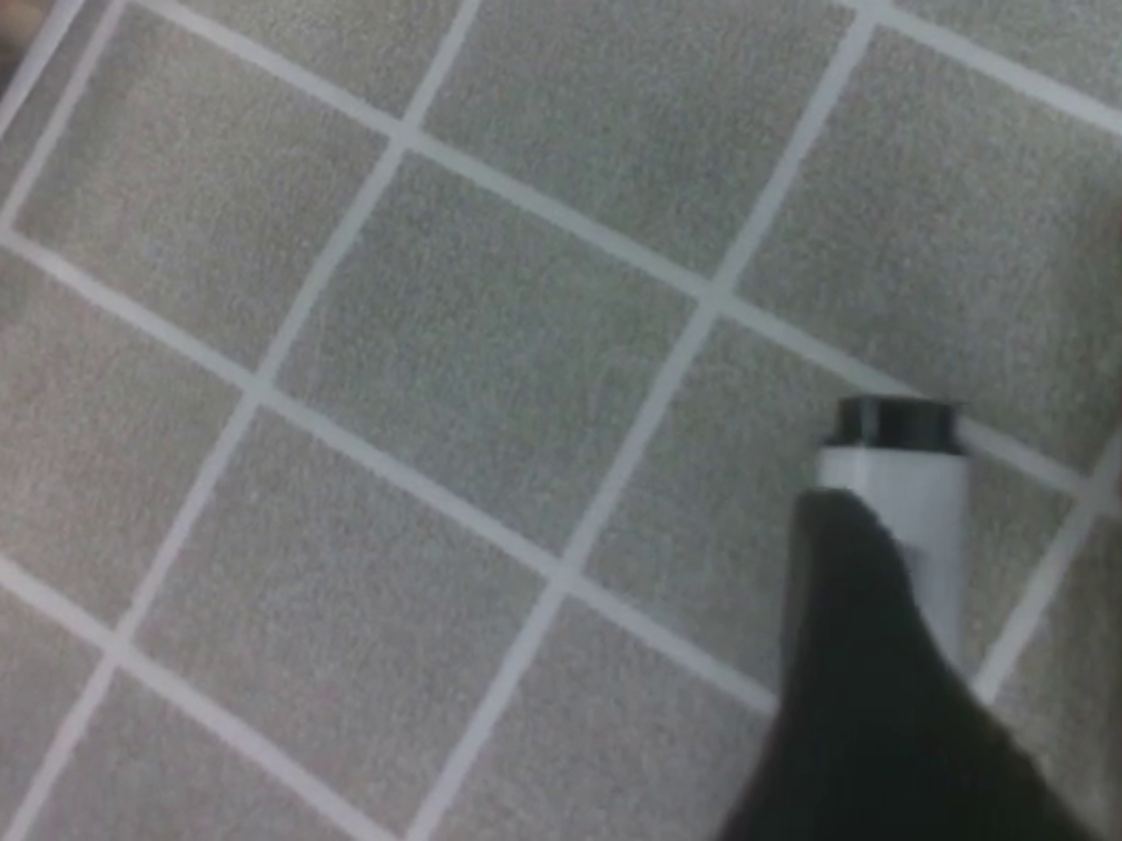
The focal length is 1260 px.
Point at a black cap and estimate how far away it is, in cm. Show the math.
Position in the image: (875, 422)
Edge pixels: (837, 420), (954, 427)
Apparent size = √((954 - 837)² + (427 - 420)²) = 117 px
Real size ≈ 1.3 cm
Distance from the camera = focal length · real size / apparent size = 1260 · 1.3 / 117 = 14.0 cm
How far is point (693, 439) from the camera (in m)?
0.155
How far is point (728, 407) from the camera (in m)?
0.155
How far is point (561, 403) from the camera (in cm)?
16.0
